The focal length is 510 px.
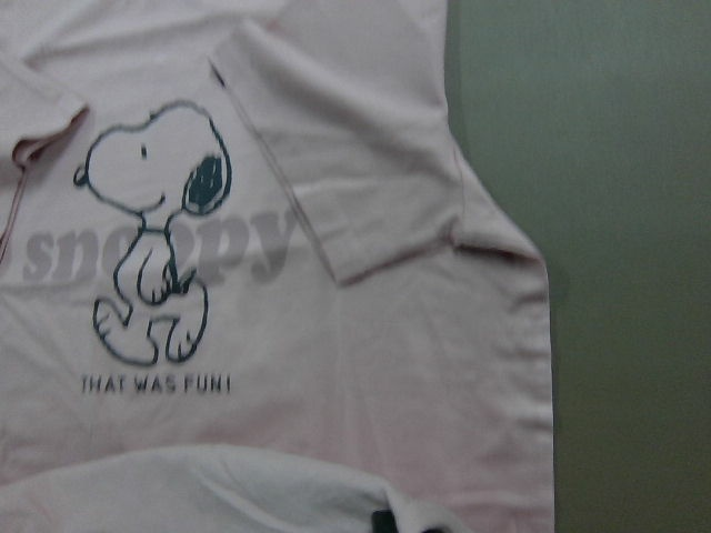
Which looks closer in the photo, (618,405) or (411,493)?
(618,405)

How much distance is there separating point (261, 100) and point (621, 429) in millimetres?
281

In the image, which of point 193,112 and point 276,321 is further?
point 193,112

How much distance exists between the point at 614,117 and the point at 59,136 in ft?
1.184

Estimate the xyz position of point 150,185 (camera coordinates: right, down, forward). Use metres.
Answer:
(-0.137, -0.052, 0.342)

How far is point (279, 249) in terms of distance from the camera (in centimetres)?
31.5

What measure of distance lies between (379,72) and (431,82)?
1.29 inches

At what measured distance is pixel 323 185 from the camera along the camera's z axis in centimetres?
31.2

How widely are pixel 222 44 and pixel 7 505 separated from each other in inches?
12.66

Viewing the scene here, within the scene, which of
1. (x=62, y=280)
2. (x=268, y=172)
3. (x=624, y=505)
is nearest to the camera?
(x=624, y=505)

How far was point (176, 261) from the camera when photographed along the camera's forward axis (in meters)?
0.332

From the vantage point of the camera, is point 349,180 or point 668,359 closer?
point 668,359

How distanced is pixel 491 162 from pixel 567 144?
0.041 metres

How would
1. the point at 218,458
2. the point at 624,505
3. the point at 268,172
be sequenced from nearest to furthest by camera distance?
the point at 624,505
the point at 218,458
the point at 268,172

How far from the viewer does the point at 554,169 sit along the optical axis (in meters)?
0.284

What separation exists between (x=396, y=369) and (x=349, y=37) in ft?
0.670

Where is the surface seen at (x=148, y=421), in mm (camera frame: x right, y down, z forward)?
(-132, 100, 326)

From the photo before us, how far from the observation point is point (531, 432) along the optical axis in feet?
0.899

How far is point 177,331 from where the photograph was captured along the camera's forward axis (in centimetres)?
32.7

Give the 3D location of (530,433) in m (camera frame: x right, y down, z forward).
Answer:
(0.093, 0.090, 0.274)

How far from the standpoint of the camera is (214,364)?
1.047 ft

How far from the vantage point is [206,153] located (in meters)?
0.334

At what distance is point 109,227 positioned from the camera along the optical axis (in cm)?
34.7
